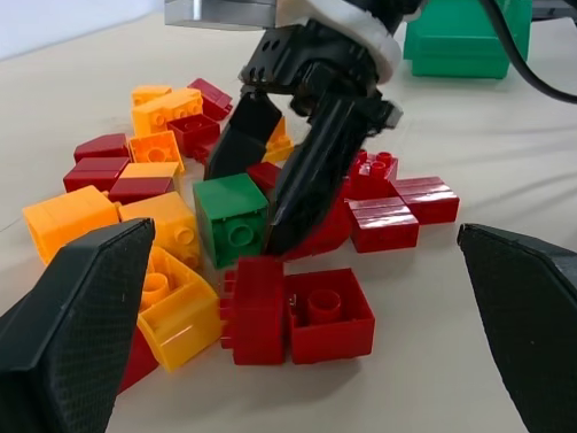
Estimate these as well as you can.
### Which one is more distant from the lens: the point at (508, 247) or the green block at (234, 217)?
Of the point at (508, 247) and the green block at (234, 217), the one with the larger depth is the green block at (234, 217).

### Tell me the distance from the camera to the point at (67, 387).
The z-distance from the camera to the point at (67, 387) is 0.061 m.

